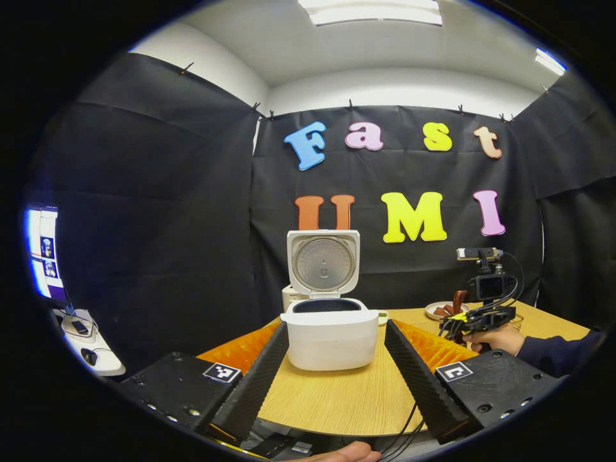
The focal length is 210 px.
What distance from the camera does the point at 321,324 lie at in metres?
0.35

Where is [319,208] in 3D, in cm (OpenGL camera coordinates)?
(5.5, 13.2, -103.9)

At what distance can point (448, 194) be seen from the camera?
2.789ft

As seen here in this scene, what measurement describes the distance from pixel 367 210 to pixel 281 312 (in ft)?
2.50

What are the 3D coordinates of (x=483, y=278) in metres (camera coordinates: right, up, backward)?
(0.320, -0.102, -0.267)

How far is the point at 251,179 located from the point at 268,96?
46.77 inches

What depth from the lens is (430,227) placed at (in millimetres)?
866

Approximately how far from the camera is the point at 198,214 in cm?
81.4

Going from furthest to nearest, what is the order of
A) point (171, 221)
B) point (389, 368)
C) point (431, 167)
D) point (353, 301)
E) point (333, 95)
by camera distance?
point (333, 95), point (431, 167), point (171, 221), point (353, 301), point (389, 368)

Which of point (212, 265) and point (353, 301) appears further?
point (212, 265)

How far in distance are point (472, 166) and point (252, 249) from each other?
1301mm

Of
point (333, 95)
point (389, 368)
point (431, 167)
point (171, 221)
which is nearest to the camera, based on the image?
point (389, 368)

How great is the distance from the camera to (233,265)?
94.5cm

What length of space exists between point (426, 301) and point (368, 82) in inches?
74.57

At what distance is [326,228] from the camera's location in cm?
101.7

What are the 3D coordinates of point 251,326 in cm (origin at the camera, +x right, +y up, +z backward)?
(-32.0, -55.9, -94.7)

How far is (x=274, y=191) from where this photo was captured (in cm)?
109.2

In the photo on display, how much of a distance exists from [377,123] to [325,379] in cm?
133.7

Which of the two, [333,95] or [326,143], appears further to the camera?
[333,95]

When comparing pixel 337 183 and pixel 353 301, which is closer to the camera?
pixel 353 301

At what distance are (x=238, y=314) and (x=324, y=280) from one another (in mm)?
563

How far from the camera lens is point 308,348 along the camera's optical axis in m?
0.36

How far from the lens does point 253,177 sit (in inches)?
43.86
